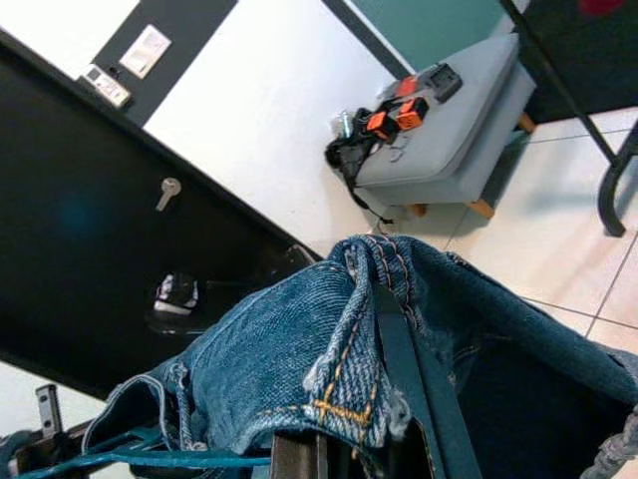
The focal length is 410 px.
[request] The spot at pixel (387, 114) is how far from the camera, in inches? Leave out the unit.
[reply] 50.0
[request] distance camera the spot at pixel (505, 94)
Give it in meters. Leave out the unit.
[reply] 1.148
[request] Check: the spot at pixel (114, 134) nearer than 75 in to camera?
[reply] Yes.
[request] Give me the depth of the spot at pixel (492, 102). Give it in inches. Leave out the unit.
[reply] 44.2
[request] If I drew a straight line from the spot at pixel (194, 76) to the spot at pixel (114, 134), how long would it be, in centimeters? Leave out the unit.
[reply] 31.6
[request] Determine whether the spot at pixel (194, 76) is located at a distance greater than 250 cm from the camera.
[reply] No.
